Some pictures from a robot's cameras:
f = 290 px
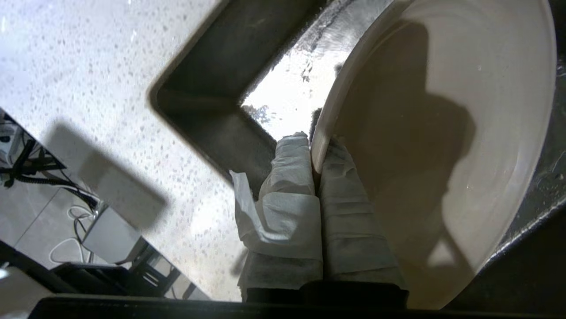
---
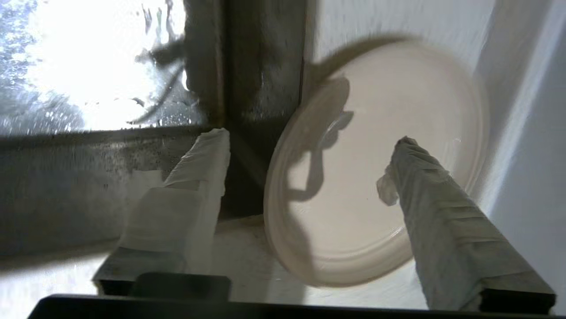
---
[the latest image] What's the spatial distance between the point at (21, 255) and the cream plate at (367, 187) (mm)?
approx. 251mm
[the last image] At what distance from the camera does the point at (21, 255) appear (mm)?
approx. 177mm
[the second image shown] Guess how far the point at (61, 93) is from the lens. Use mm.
approx. 320mm
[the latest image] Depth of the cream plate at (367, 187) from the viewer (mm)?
approx. 250mm
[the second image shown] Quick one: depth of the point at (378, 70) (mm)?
approx. 204mm
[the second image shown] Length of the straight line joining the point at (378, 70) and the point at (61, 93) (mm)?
approx. 339mm
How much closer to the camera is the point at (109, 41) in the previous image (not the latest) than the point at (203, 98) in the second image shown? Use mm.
130mm
